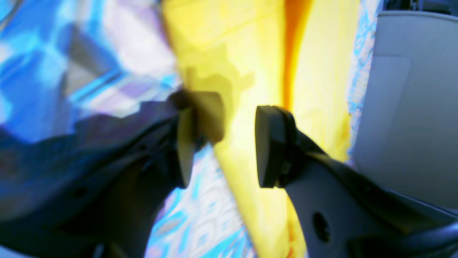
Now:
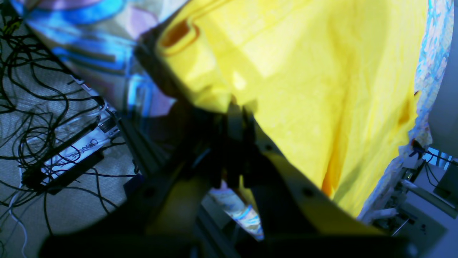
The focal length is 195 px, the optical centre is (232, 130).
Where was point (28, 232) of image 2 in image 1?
out of view
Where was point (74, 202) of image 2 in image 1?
out of view
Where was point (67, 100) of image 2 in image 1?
out of view
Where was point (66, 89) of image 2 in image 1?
out of view
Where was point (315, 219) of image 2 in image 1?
on the gripper
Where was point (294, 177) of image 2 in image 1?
on the gripper
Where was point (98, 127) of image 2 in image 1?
out of view
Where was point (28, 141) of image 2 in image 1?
out of view
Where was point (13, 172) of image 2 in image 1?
out of view
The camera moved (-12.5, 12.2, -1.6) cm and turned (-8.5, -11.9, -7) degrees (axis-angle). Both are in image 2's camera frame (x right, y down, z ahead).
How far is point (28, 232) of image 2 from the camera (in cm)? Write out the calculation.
In image 1: out of view, so can't triangulate
Depth ≈ 68.3 cm
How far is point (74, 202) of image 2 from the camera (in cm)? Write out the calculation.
In image 1: out of view, so can't triangulate
Depth ≈ 73.4 cm
